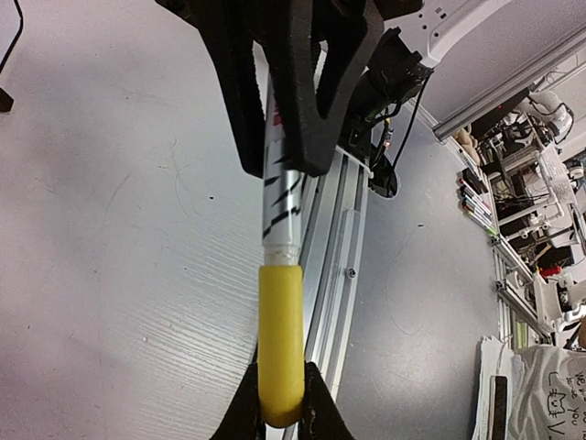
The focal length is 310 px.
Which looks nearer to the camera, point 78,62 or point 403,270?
point 78,62

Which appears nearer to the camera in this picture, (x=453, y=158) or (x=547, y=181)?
(x=453, y=158)

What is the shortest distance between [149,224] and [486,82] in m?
0.69

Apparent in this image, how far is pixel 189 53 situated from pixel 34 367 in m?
0.38

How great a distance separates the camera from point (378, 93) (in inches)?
16.20

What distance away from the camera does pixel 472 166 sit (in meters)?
0.70

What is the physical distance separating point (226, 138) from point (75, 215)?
0.588 feet

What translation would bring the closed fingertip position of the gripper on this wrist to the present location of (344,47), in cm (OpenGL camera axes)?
(2.1, 11.0, -0.4)

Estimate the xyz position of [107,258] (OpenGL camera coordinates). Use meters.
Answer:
(-0.142, -0.035, -0.220)

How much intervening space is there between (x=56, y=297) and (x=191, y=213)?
142mm

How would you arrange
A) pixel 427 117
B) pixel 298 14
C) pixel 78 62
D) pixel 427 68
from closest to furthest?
pixel 298 14 → pixel 78 62 → pixel 427 68 → pixel 427 117

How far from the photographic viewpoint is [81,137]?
0.24m

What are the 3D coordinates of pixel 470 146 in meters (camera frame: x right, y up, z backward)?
(0.807, 0.297, -1.176)

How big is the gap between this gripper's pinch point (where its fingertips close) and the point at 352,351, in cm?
23.2

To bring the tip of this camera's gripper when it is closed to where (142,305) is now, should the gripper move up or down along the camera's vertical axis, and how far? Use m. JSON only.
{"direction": "down", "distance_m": 0.020}

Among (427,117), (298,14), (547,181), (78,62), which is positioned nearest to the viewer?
(298,14)

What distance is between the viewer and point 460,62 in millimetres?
529

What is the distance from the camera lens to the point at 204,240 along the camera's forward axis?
274 millimetres

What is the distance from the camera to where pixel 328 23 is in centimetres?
9.8

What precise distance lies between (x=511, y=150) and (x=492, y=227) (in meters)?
3.59

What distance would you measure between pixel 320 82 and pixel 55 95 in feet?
0.95

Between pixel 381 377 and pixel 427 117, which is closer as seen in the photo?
pixel 381 377

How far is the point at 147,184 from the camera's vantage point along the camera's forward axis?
0.26 m

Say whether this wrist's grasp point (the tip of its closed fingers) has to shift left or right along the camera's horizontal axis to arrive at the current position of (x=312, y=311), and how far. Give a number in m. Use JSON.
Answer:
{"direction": "right", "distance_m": 0.026}

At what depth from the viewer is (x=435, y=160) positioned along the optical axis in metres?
0.59

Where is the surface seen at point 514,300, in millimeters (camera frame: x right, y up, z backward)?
(516, -193, -554)

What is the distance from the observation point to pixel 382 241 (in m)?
0.39
